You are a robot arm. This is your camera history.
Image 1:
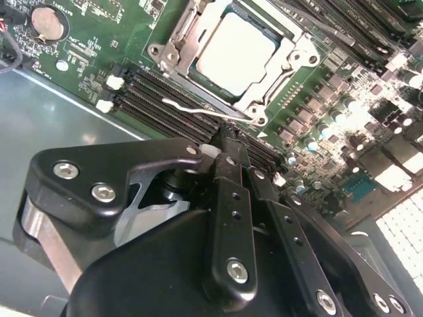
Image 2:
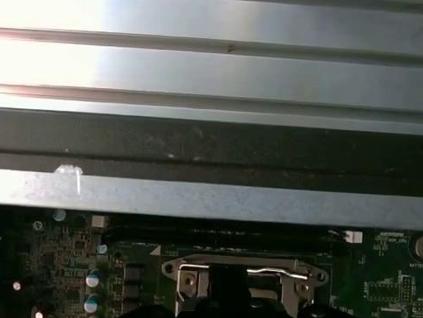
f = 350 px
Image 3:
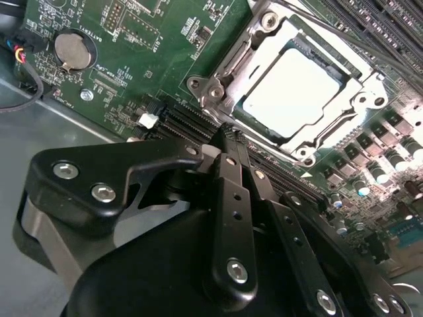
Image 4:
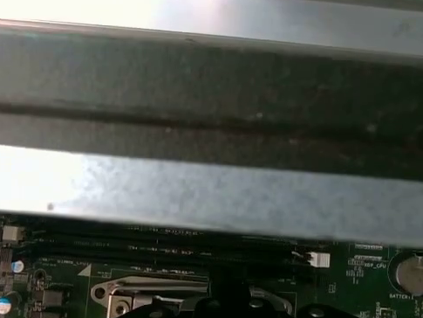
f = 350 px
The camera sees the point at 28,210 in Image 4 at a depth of 34 millimeters.
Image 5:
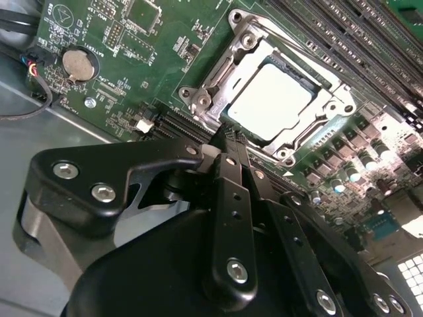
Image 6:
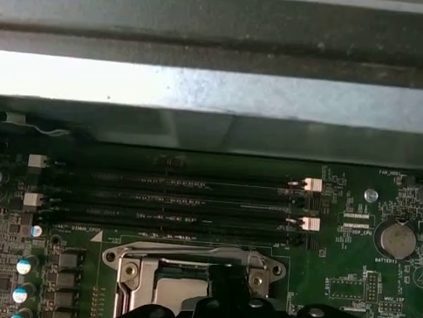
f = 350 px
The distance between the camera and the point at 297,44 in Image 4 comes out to 218 millimeters.
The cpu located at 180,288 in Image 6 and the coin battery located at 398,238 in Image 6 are 124 millimeters apart.
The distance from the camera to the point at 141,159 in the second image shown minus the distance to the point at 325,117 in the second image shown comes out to -175 millimeters.
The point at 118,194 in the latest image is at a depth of 196 millimeters.
